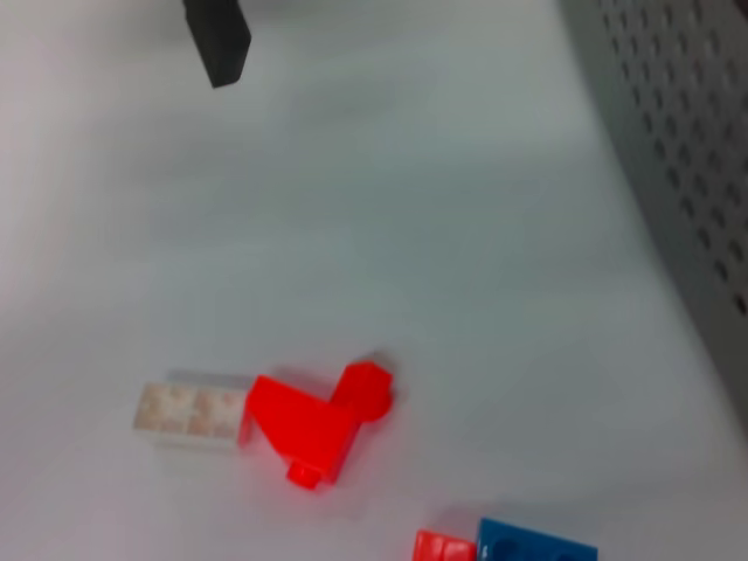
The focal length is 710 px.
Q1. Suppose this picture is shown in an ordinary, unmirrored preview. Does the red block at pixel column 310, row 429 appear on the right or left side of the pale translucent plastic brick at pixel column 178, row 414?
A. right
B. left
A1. A.

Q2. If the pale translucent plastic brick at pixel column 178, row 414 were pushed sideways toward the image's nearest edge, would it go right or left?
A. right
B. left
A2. B.

